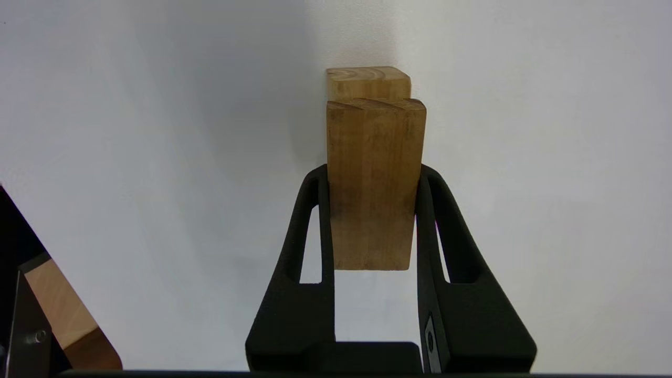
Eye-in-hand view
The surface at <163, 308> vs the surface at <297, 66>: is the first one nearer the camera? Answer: nope
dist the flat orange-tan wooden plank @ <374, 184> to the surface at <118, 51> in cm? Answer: 14.4
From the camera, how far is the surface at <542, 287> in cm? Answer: 26.5
